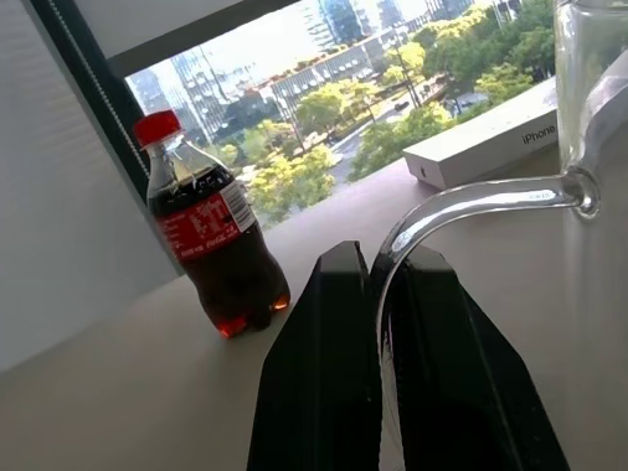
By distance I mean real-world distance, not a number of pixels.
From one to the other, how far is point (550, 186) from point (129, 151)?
0.700 metres

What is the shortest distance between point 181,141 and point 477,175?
0.253 metres

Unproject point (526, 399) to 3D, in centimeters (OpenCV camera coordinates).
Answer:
(2.7, 2.1, 6.2)

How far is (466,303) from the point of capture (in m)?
0.073

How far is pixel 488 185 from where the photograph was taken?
8.3 cm

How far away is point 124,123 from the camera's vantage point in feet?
2.280

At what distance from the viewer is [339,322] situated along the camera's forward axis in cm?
6.9

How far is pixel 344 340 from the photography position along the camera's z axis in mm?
66

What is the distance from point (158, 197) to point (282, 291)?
112 millimetres

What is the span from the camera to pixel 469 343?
0.218 ft

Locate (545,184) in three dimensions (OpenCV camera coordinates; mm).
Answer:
(40, -9, 83)

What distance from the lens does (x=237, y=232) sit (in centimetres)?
33.4

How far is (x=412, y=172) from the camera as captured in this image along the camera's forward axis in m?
0.539

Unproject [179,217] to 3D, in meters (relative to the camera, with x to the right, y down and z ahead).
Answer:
(-0.087, -0.012, 0.320)

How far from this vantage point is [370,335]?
0.220 ft
